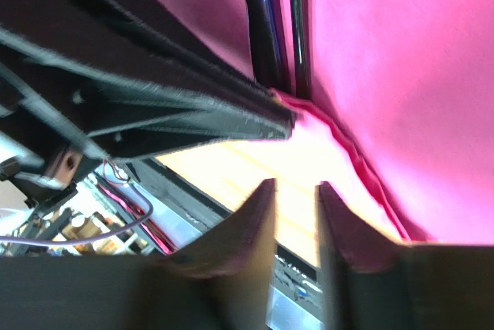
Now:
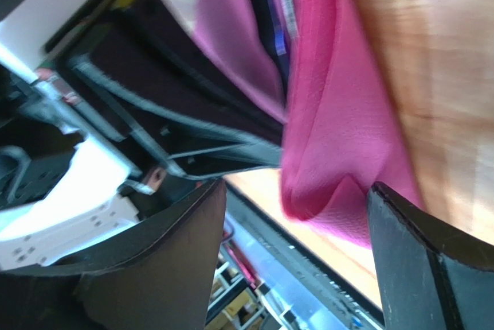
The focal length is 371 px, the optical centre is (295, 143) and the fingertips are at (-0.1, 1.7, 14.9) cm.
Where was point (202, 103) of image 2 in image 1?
[137, 54]
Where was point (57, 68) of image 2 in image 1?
out of view
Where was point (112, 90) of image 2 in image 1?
out of view
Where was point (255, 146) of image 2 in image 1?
[214, 114]
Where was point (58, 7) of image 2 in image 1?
out of view
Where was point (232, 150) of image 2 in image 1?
[179, 121]
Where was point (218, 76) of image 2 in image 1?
[160, 14]
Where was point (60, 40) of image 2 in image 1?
out of view
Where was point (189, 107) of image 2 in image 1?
[117, 61]
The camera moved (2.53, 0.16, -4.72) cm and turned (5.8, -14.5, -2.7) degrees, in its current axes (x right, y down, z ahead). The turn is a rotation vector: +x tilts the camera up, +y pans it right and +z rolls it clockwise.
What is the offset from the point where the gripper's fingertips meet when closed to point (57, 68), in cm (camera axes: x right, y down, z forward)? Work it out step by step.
In image 1: out of view, so can't triangulate
Depth ≈ 14.9 cm
Right of the camera ≈ -9.7 cm
Down from the camera ≈ -3.1 cm
From the fingertips = (right, down, depth) − fingertips = (-9.7, -3.1, 14.9) − (-0.1, 1.7, 14.9) = (-9.6, -4.8, 0.0) cm
Would closing now pinch that exact spot? no
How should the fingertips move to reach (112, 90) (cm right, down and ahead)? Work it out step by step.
In image 1: out of view, so can't triangulate
Depth ≈ 16.4 cm
Right of the camera = (x − centre x) × depth ÷ focal length = (112 − 295) × 16.4 ÷ 371 = -8.1 cm
Down from the camera = (y − centre y) × depth ÷ focal length = (90 − 143) × 16.4 ÷ 371 = -2.3 cm
From the fingertips = (right, down, depth) − fingertips = (-8.1, -2.3, 16.4) − (-0.1, 1.7, 14.9) = (-8.0, -4.0, 1.5) cm
Would closing now pinch that exact spot? no
